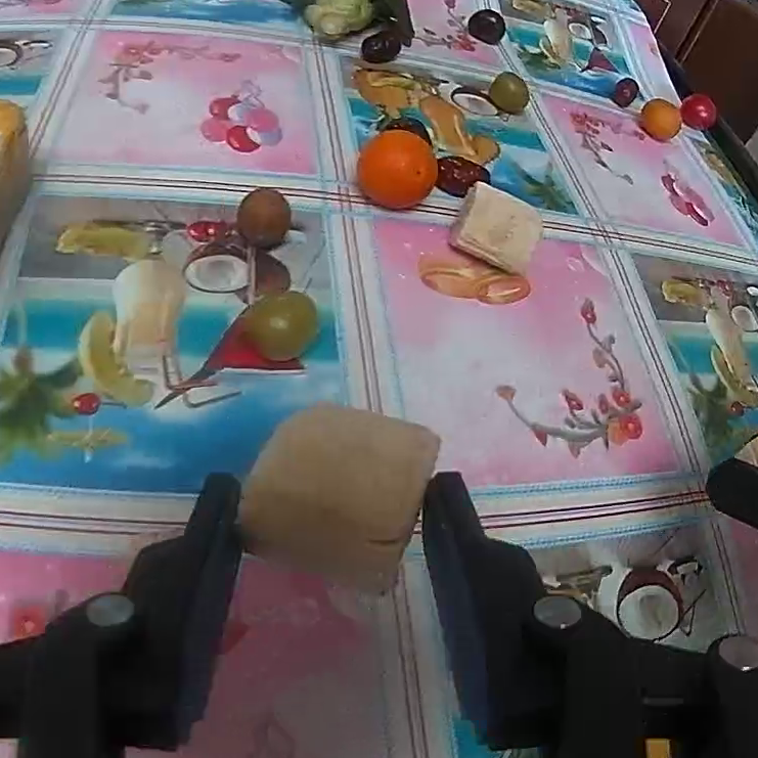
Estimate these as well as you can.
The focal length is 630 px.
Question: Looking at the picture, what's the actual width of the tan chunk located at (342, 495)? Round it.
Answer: 3 centimetres

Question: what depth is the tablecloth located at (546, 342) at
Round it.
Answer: 26 centimetres

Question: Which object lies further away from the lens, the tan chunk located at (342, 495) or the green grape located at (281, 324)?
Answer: the green grape

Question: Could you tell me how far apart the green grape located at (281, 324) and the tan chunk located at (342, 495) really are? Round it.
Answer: 11 centimetres

